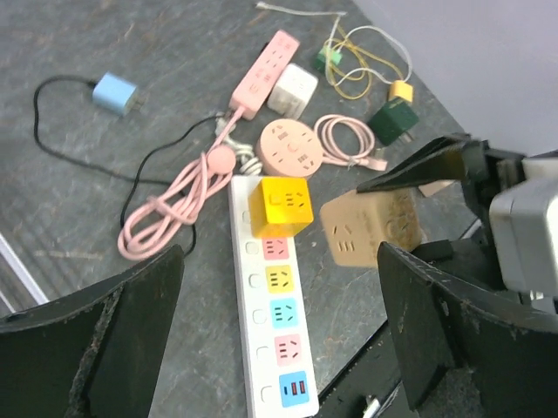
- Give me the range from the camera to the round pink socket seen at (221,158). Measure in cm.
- 44.3 cm
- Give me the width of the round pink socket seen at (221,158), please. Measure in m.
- 0.036 m
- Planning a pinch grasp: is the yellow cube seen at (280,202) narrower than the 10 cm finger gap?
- yes
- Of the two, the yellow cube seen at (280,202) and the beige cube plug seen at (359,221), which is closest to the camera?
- the beige cube plug
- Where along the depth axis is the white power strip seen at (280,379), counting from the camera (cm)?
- 38.3 cm
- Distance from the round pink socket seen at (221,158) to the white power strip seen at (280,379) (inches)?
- 10.8 in
